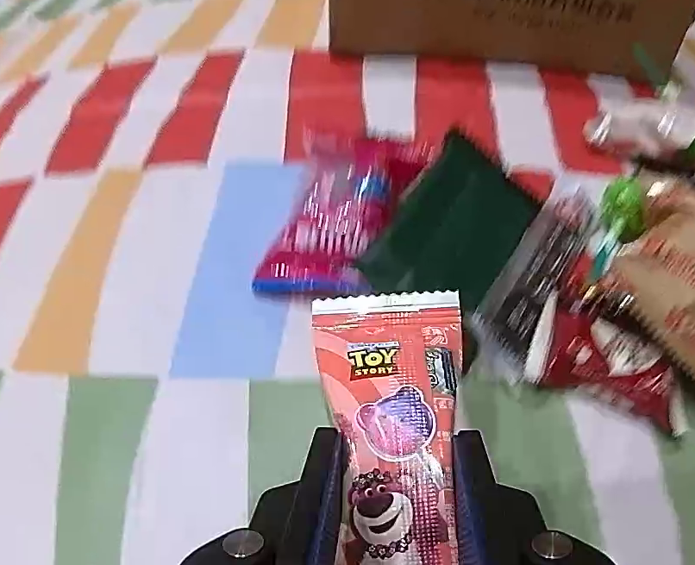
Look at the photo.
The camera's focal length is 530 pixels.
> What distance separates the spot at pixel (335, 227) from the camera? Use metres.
around 0.188 metres
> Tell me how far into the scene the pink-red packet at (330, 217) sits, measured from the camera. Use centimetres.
around 19.0 centimetres
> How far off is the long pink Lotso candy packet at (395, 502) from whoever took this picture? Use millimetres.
around 106 millimetres
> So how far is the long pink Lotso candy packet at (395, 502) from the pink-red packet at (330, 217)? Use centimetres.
around 11.1 centimetres
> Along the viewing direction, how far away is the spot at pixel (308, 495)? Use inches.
around 3.4 inches
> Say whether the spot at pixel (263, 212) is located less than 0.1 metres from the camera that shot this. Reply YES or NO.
NO
